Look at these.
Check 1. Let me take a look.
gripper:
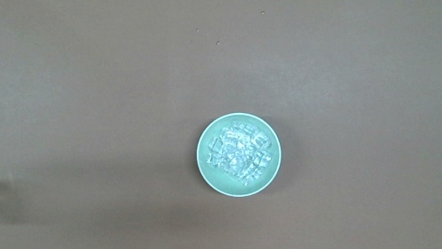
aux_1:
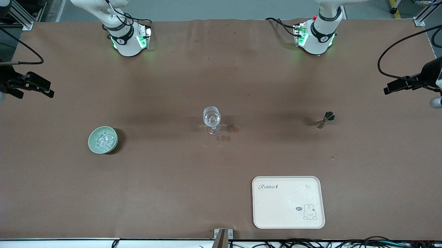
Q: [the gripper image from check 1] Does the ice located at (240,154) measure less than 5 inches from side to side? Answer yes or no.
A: Yes
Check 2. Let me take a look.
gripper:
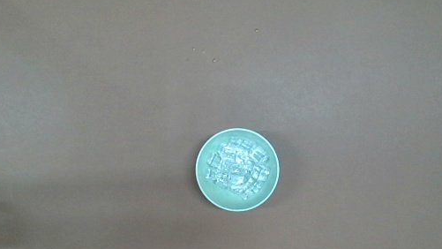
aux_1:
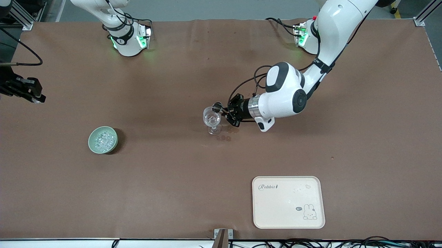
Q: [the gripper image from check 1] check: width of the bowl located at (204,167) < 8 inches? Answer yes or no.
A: Yes
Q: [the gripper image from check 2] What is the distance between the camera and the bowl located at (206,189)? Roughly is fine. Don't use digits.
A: Twenty-two inches
